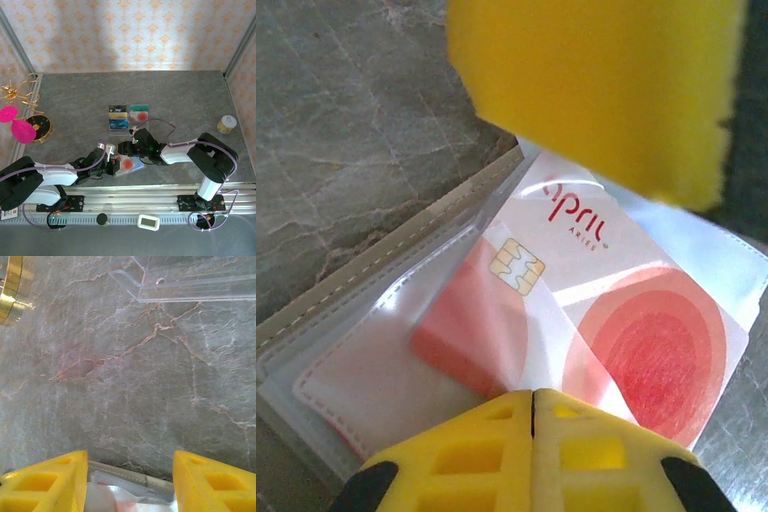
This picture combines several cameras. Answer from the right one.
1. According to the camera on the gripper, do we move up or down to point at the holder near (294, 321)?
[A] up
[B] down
[A]
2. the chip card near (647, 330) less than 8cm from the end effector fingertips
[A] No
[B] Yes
[B]
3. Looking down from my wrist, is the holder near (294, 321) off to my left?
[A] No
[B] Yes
[B]
